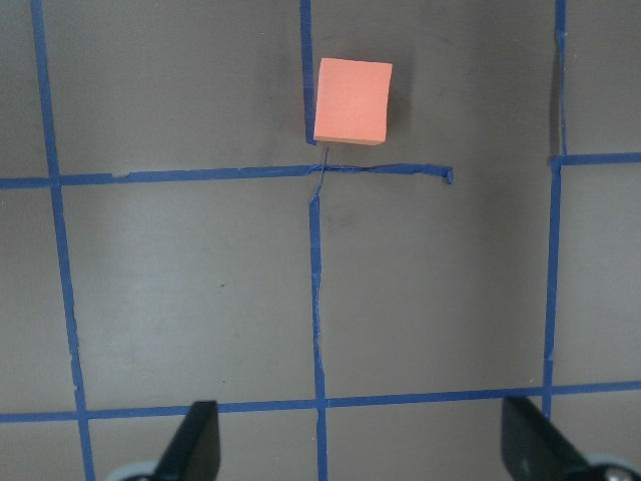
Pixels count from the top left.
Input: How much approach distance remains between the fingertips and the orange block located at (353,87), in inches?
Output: Around 9 inches forward.
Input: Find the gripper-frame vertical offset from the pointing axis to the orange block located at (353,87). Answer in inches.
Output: It's 6 inches up in the gripper's frame.
